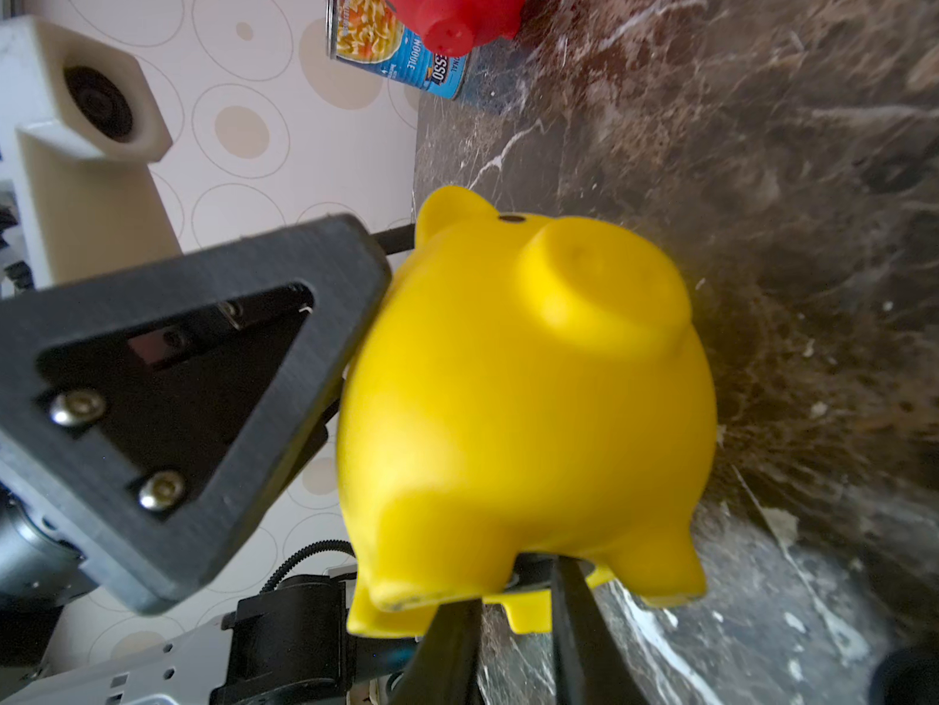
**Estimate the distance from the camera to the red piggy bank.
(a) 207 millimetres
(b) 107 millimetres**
a

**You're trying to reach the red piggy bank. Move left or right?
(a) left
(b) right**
a

